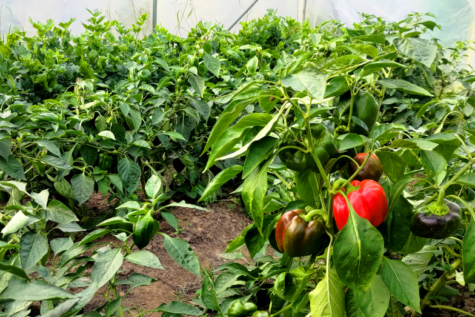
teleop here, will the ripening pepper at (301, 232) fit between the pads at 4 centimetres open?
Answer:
Nope
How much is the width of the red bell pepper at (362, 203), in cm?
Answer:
About 7.0 centimetres
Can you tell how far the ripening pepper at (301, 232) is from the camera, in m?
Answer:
About 0.854 metres
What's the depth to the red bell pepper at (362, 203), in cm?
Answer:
About 81.8 centimetres
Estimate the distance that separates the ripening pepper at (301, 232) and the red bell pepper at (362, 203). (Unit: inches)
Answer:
About 3.6 inches
